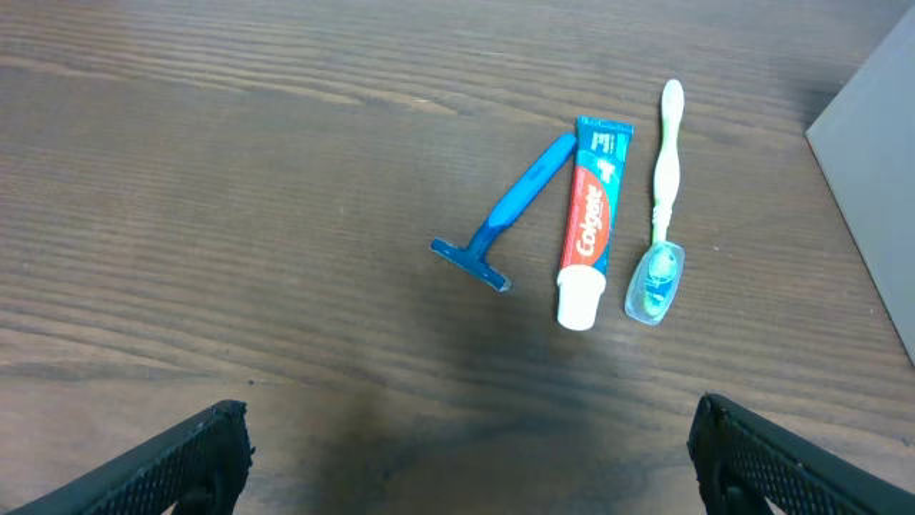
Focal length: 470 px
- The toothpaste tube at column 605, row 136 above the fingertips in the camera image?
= yes
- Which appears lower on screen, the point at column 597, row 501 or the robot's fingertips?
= the point at column 597, row 501
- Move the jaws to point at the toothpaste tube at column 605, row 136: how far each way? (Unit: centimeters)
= 8.6 right and 1.6 up
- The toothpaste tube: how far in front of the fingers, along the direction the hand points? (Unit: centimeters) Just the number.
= 20.7
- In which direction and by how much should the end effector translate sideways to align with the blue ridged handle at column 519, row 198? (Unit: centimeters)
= 3.0 right
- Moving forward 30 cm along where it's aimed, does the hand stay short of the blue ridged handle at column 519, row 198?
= no
